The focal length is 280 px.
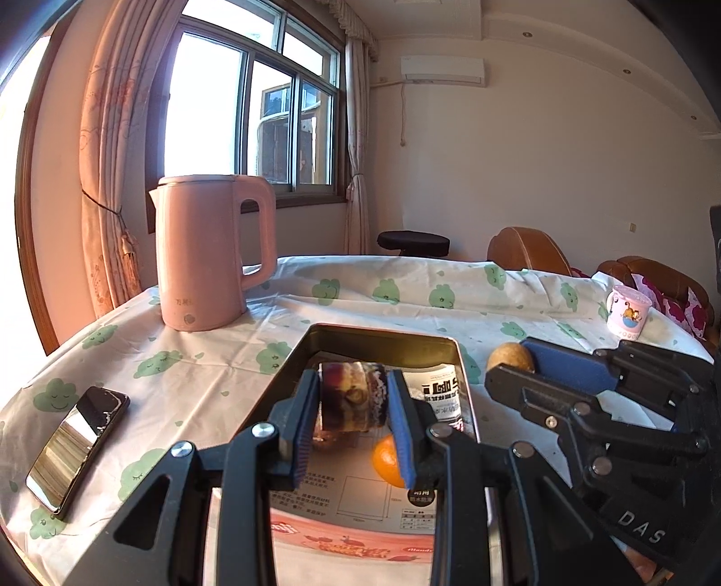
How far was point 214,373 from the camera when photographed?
262 mm

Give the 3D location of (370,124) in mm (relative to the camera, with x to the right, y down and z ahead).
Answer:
(172, -1813, 2279)

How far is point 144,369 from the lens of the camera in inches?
9.97

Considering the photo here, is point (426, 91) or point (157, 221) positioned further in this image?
point (426, 91)

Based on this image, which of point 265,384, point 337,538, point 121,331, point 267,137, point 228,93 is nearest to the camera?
point 337,538

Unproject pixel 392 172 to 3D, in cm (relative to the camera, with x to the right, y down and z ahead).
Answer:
(38.4, -130.4, 240.6)

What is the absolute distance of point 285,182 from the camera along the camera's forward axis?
68.03 inches

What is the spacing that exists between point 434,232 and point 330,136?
130.4 centimetres

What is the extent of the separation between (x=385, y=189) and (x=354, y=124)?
2.422ft

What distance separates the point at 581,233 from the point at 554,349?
2823 millimetres

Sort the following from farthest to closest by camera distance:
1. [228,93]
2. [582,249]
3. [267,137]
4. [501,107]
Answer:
[582,249] → [501,107] → [267,137] → [228,93]

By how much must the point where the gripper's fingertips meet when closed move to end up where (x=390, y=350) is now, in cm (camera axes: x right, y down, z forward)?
(3.9, 0.9, 15.2)

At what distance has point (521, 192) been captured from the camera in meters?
2.009

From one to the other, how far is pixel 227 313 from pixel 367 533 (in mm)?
348

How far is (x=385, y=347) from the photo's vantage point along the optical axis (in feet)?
0.925

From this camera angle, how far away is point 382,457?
15.6 centimetres

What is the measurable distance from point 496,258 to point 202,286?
1965 mm

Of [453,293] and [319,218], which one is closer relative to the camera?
[453,293]

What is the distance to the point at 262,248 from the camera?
1.262 feet

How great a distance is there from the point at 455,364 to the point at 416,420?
187mm

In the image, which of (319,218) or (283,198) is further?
(319,218)

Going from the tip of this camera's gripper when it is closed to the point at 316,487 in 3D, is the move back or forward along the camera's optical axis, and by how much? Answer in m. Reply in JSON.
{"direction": "forward", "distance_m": 0.027}

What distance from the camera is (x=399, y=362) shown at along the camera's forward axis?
287mm

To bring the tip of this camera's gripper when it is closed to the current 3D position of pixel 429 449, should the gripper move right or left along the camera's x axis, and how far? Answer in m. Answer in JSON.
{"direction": "right", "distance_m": 0.024}

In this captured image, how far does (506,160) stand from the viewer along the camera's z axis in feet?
6.399

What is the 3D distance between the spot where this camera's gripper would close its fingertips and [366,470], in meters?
0.092

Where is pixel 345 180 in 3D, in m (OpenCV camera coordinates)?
(-0.061, -1.137, 2.264)
